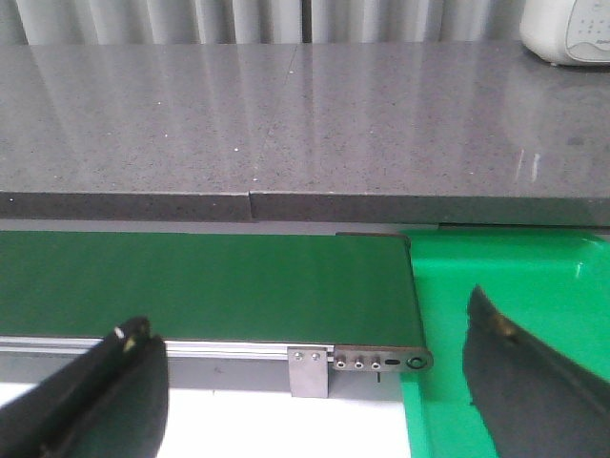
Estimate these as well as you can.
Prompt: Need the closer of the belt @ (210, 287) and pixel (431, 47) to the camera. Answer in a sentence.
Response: Pretty sure it's the belt @ (210, 287).

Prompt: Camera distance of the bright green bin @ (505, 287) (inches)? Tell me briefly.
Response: 21.1 in.

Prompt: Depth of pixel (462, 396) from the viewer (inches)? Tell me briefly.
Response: Roughly 16.8 in.

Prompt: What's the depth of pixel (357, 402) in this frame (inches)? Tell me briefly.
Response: Roughly 16.7 in.

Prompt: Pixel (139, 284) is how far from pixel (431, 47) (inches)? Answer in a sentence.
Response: It's about 31.6 in.

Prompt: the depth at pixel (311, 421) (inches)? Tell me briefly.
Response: Roughly 16.3 in from the viewpoint.

